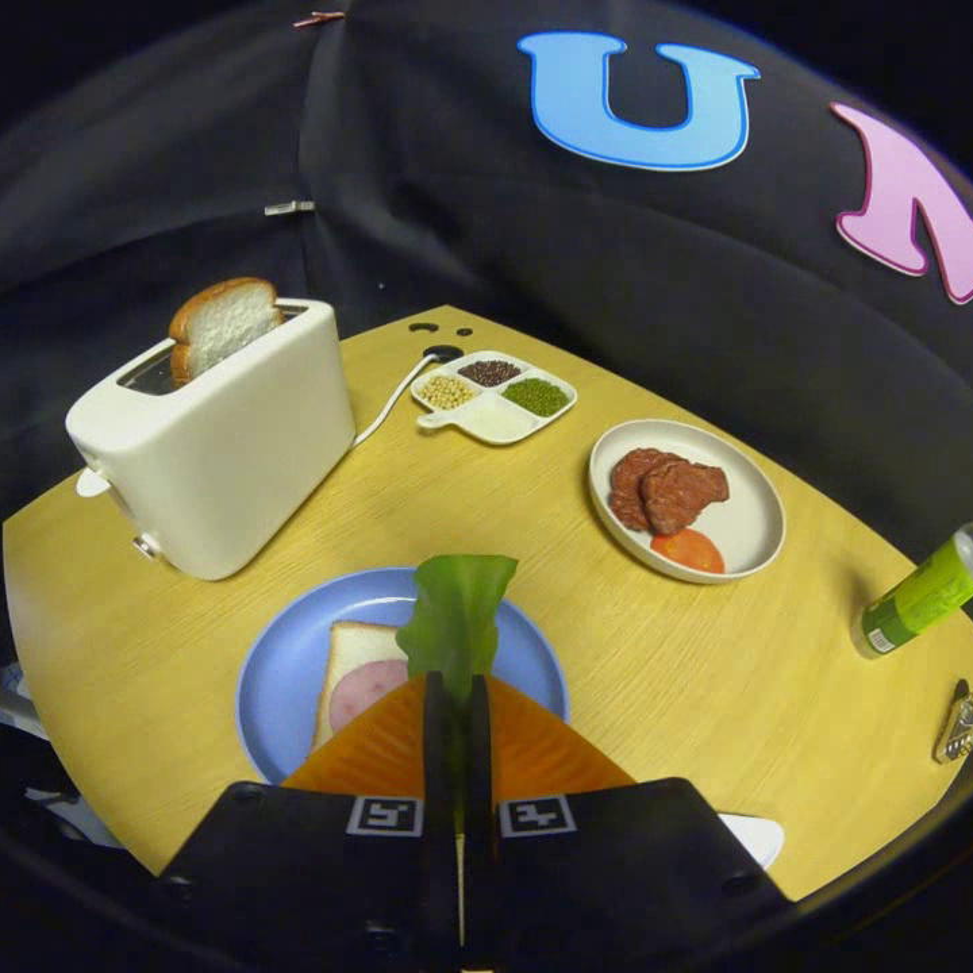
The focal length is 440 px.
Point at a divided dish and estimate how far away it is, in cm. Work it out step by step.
Position in the image: (493, 397)
Edge pixels: (418, 379), (563, 414)
Apparent span = √((563 - 418)² + (414 - 379)²) = 149 px
Physical span ≈ 16.9 cm
Depth = focal length × physical span / apparent span = 440 × 16.9 / 149 = 49.9 cm
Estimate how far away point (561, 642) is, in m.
0.29
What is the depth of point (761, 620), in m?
0.29
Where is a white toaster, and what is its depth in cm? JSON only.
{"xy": [220, 445], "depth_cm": 24.8}
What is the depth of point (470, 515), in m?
0.37
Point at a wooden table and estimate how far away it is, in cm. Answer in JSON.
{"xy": [154, 676], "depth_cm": 24.2}
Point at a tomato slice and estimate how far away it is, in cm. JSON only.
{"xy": [688, 549], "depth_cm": 33.4}
